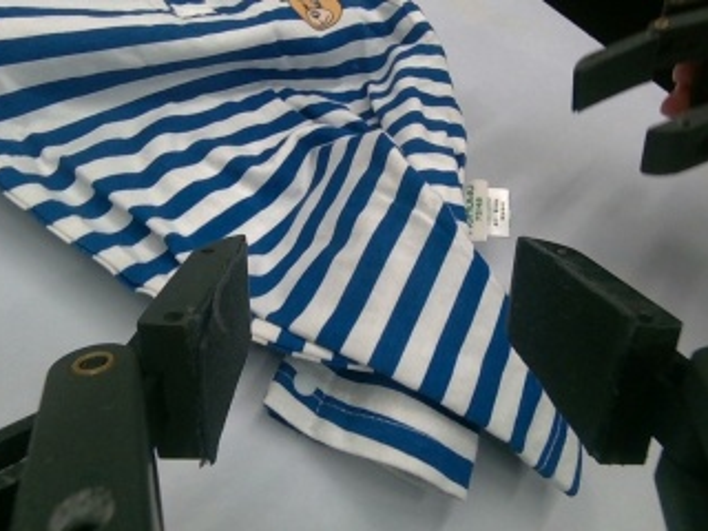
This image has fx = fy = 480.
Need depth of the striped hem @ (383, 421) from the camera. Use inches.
6.6
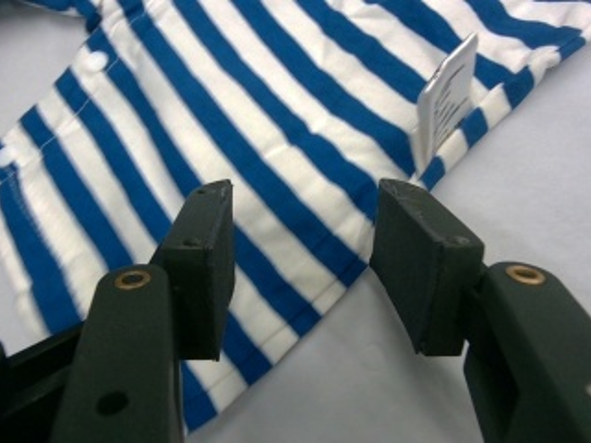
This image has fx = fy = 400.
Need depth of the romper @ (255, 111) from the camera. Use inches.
5.4
